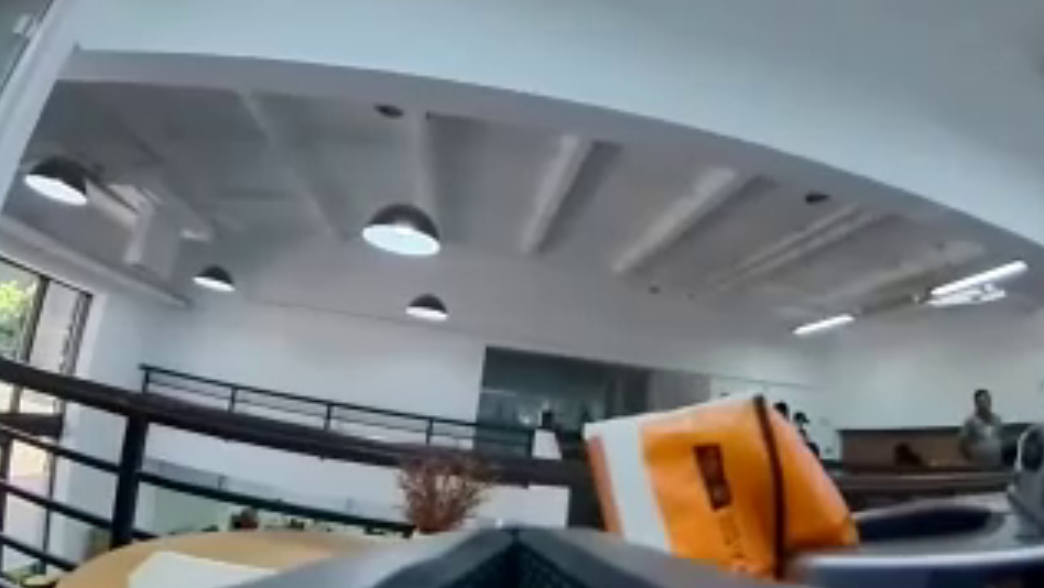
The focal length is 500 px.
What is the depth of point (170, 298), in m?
4.71
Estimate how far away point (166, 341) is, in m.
4.96
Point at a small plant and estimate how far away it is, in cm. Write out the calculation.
Pixel: (444, 483)
Edge pixels: (401, 493), (487, 493)
Apparent span = 487 - 401 = 86 px
Real span ≈ 16.7 cm
Depth = focal length × real span / apparent span = 500 × 16.7 / 86 = 97.1 cm
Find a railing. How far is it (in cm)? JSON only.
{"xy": [209, 384], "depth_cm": 497.3}
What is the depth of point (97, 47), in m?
1.25
